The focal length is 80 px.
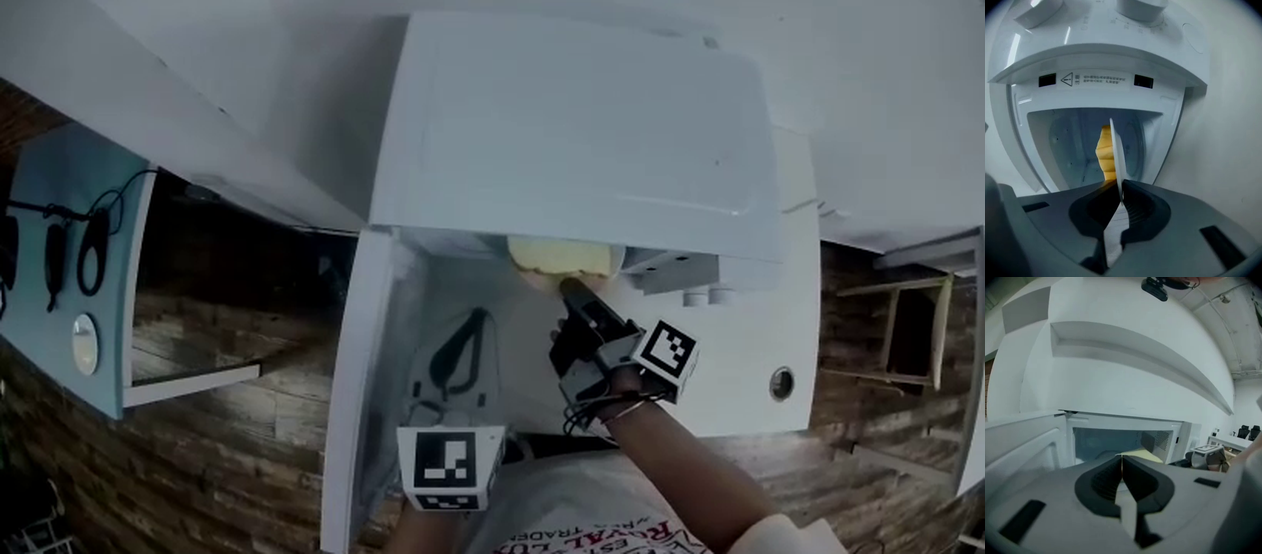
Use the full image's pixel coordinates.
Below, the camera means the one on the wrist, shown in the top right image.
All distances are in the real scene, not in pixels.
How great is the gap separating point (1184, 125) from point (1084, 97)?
15.3 cm

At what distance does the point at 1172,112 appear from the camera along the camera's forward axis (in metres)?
0.104

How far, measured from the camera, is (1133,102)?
8.5 cm

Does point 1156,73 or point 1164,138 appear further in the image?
point 1164,138

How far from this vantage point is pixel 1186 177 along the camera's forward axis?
0.111 meters

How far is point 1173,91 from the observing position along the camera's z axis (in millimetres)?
85

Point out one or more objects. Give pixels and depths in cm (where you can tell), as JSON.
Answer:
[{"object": "plate", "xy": [1117, 153]}, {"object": "yellow food", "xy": [1105, 157], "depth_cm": 10.1}]

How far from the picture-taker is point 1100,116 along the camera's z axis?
328mm

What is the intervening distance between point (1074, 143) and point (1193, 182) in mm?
362

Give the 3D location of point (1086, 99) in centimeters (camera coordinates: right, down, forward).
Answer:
(-3.6, -3.9, 7.2)

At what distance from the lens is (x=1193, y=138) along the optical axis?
10.2 centimetres

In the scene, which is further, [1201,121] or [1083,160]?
[1083,160]

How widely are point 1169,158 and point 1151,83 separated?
0.146m

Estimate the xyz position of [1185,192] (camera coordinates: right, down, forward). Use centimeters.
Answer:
(10.8, 9.6, 10.7)

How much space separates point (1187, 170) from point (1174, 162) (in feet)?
0.106

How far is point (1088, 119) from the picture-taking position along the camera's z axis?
0.322 meters

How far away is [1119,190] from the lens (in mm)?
98
